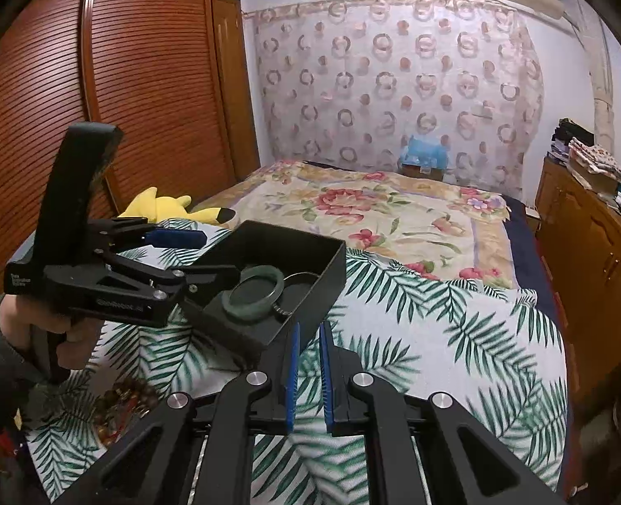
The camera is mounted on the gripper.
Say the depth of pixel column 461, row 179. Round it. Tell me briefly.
Pixel column 461, row 179 appears at a camera distance of 166 centimeters.
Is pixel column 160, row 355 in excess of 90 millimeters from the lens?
Yes.
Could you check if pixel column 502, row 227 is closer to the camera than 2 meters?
Yes.
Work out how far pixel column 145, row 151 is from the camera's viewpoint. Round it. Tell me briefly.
From the lens, pixel column 145, row 151 is about 86 centimeters away.
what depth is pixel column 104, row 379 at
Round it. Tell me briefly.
Pixel column 104, row 379 sits 19 centimeters from the camera.
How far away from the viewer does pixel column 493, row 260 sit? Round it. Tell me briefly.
Along the camera's viewing axis, pixel column 493, row 260 is 70 centimeters out.
